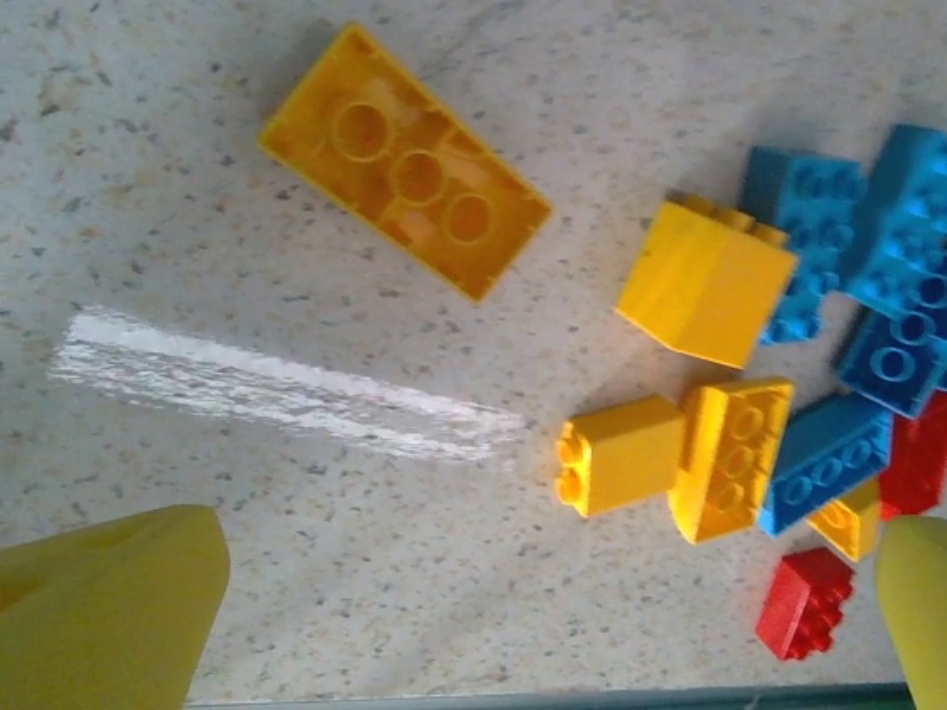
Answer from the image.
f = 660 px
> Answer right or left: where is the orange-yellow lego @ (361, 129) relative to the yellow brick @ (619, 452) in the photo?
left
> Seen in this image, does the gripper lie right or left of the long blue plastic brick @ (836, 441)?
left
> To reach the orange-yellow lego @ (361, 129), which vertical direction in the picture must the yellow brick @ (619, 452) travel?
up
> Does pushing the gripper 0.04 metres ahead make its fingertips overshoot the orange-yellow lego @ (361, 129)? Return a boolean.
False
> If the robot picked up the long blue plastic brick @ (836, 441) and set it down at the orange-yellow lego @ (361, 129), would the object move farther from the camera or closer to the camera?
closer
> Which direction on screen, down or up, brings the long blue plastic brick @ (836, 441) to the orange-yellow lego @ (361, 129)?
up
